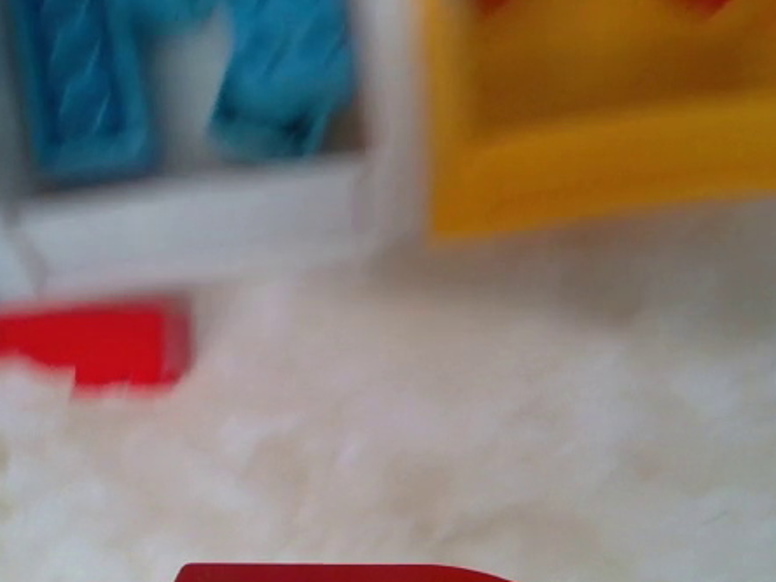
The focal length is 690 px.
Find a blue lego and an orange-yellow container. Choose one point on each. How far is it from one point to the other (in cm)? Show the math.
Blue lego: pixel (90, 121), depth: about 19.8 cm
Orange-yellow container: pixel (589, 98), depth: about 21.6 cm
Offset in the image plane: about 15.2 cm
Depth offset = 21.6 - 19.8 = 1.8 cm
Straight-line distance = sqrt(offset in the image plane^2 + depth offset^2) = sqrt(15.2^2 + 1.8^2) = 15.3 cm
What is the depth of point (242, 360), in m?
0.22
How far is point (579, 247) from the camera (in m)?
0.22
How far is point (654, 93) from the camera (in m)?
0.21
